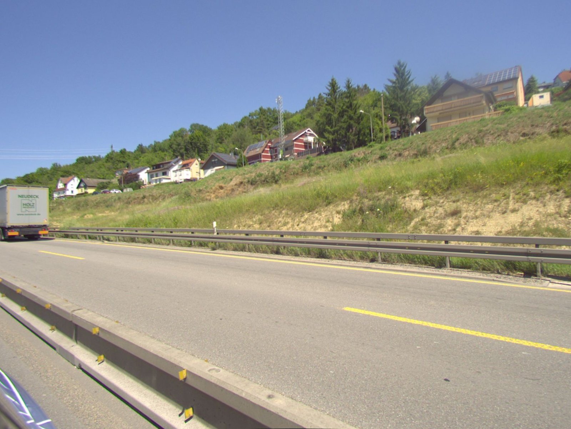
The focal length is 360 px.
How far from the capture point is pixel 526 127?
29.0 m

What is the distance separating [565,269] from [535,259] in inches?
35.3

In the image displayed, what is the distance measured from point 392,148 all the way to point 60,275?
36.5m

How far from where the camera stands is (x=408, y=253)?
9.56m

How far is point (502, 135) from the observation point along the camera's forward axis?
1193 inches

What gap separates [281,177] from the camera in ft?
162

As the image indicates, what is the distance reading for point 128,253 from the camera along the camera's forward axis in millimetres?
15776

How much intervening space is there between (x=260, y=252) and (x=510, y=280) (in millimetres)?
8610

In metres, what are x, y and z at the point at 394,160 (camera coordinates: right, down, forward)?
(11.76, -5.64, 38.05)

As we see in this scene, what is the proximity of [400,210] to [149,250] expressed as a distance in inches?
467

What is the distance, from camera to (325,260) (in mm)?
11380

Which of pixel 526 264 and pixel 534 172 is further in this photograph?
pixel 534 172

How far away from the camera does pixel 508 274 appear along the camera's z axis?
26.2ft

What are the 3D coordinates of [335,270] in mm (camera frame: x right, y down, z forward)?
(1374, 1469, 9546)

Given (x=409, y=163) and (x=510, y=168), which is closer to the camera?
(x=510, y=168)

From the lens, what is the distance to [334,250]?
39.5ft

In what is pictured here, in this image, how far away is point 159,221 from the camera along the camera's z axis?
2829cm

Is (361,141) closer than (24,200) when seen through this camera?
No

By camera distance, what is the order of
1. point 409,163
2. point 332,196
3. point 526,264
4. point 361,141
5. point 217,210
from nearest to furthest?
point 526,264
point 332,196
point 217,210
point 409,163
point 361,141

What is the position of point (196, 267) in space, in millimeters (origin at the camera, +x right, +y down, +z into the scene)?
(-2627, 1547, 10702)

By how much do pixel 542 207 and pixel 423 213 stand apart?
4007 millimetres

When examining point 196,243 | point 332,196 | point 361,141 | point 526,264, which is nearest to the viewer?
point 526,264

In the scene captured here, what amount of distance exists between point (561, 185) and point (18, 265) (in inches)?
760
